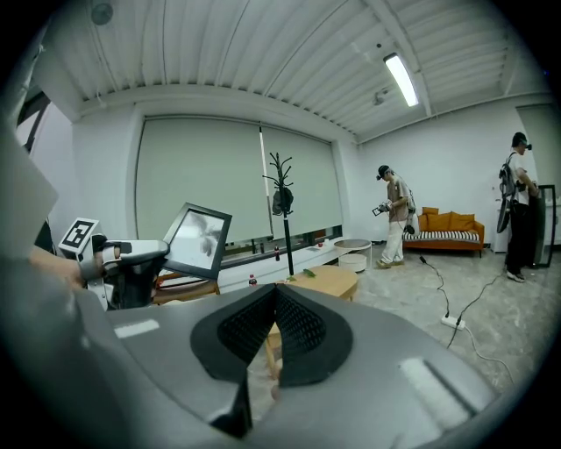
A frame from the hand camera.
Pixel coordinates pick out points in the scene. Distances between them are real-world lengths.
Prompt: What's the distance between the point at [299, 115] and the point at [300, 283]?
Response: Close to 246.2 cm.

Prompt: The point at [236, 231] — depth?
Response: 166.1 cm from the camera.

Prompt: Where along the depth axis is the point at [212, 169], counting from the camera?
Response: About 153.7 cm from the camera.

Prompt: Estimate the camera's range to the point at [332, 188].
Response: Estimated at 257.4 cm.

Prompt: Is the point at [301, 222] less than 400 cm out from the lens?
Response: Yes.

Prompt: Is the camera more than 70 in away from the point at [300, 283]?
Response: No.

